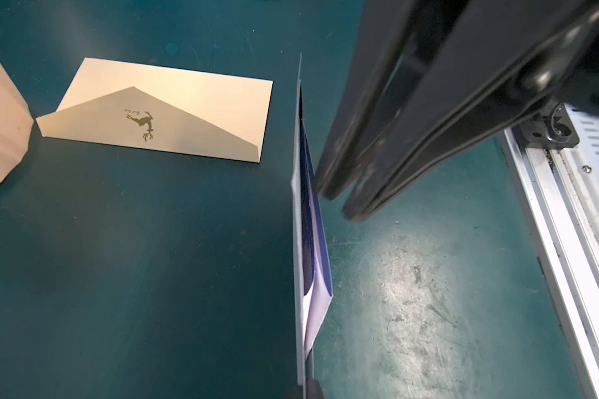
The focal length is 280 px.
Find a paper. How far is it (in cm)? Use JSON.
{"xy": [309, 294], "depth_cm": 11.8}
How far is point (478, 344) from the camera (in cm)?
23.1
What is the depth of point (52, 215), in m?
0.242
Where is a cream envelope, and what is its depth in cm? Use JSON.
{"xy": [141, 106], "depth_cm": 25.7}
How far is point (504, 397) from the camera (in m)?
0.217
